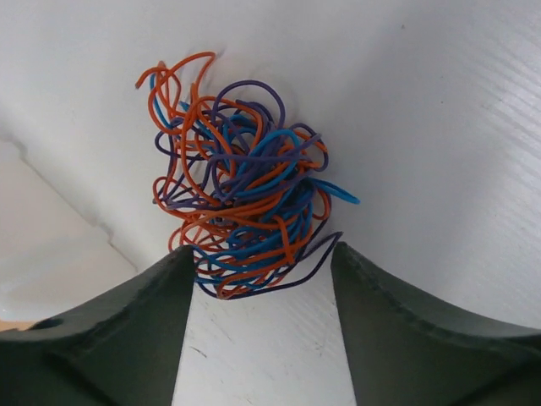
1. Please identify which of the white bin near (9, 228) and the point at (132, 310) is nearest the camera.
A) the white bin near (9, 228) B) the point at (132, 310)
B)
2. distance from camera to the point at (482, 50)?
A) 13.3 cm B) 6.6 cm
A)
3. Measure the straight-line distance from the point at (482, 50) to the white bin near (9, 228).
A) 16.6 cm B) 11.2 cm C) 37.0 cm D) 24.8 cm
D)
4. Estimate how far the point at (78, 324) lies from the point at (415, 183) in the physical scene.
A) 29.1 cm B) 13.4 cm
B)
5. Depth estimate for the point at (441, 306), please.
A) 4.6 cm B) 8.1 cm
B)
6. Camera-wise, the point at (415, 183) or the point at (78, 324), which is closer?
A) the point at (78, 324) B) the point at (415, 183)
A)
